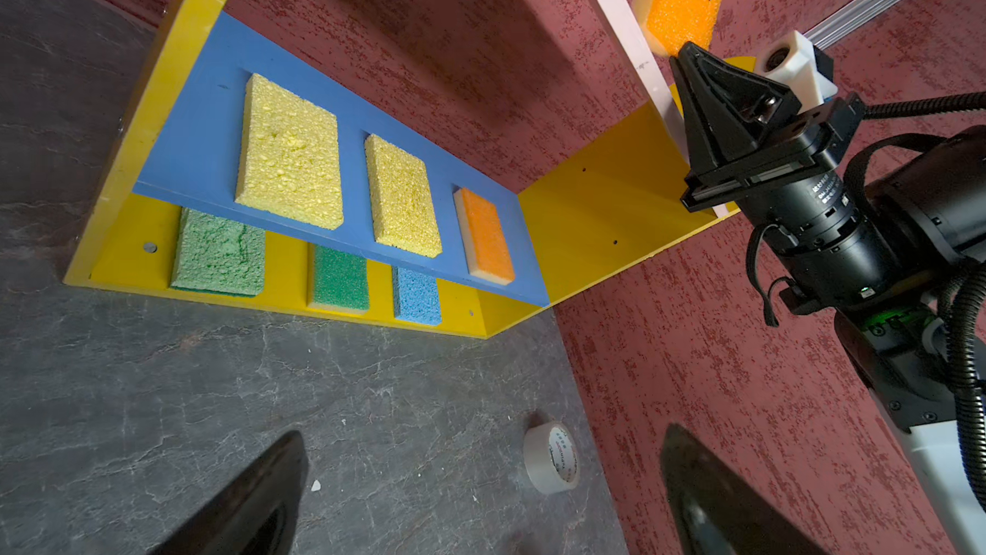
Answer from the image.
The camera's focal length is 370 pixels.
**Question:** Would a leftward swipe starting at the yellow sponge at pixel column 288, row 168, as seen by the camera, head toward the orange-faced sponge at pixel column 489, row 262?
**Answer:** No.

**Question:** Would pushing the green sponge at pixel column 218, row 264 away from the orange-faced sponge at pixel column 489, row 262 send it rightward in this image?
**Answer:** No.

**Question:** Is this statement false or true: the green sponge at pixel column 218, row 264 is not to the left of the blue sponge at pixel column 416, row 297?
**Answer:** False.

